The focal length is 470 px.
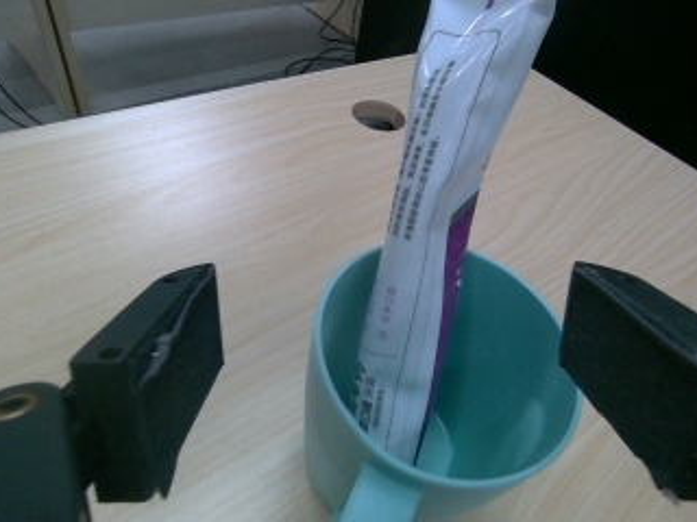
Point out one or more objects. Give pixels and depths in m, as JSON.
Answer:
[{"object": "mug", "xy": [510, 359], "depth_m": 0.185}]

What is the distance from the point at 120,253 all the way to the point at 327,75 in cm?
27.4

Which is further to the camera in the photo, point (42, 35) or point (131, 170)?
point (42, 35)

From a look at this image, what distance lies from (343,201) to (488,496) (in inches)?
9.28

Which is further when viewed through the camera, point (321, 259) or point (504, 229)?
point (504, 229)

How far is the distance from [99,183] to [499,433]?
277 millimetres

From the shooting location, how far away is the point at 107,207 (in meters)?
0.292

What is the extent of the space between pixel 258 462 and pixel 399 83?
0.380 meters

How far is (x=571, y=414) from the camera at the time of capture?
141 mm

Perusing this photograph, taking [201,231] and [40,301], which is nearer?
[40,301]

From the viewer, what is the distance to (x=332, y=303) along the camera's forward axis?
0.527ft

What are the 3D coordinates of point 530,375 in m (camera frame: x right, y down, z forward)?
(0.067, 0.042, 0.175)

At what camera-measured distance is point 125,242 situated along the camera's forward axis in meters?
0.276

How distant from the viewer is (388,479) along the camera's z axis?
125 millimetres

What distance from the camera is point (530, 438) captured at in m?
0.163

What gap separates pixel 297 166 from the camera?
13.87 inches

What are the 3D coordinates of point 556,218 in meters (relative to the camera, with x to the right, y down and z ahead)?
(0.161, -0.033, 0.365)

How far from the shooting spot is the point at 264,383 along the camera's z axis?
235mm
